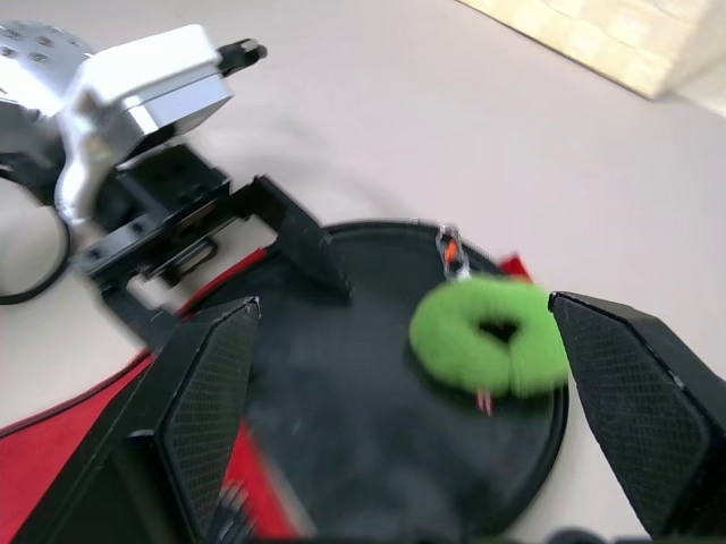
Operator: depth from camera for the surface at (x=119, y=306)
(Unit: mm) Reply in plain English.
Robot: The surface at (x=119, y=306) sits about 174 mm away.
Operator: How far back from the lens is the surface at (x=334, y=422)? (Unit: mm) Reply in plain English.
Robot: Approximately 193 mm.
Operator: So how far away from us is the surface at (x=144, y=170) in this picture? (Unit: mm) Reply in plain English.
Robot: It's roughly 184 mm from the lens.
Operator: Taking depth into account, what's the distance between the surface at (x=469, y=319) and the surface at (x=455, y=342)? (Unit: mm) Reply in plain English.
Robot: Somewhere around 13 mm.
